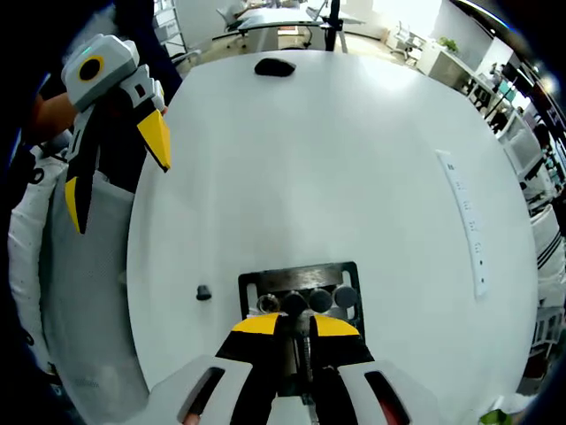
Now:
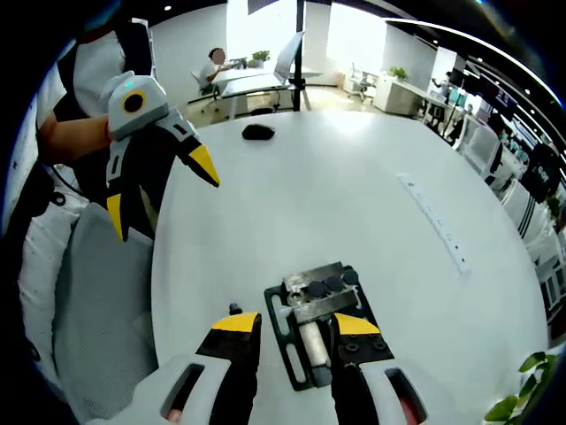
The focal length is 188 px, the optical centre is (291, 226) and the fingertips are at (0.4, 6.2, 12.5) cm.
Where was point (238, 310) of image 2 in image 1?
[208, 295]
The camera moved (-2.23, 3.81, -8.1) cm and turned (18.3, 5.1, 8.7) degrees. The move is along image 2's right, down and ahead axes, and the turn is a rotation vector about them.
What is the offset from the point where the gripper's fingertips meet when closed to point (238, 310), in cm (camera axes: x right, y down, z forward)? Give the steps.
Match in image 1: (208, 295)
Lens distortion: large, but it mostly cancels out here
Corrected for the turn = (208, 295) rotated by (-18.3, -5.1, -8.7) degrees = (186, 399)
Disparity in y = 399 - 310 = 89 px
Pixels from centre = 399 - 226 = 173 px
Depth = (focal length · move down - pixels from centre · move ahead) / disparity = (188 · 3.81 - 173 · (-8.1)) / 89 = (716.28 - (-1401.3)) / 89 = 2117.58 / 89 = 23.8 cm
Right of the camera ≈ -7.4 cm
Down from the camera ≈ 11.8 cm
Offset = (right, down, depth) - fingertips = (-7.4, 11.8, 23.8) - (0.4, 6.2, 12.5) = (-7.8, 5.6, 11.3) cm
Between the fingers? no
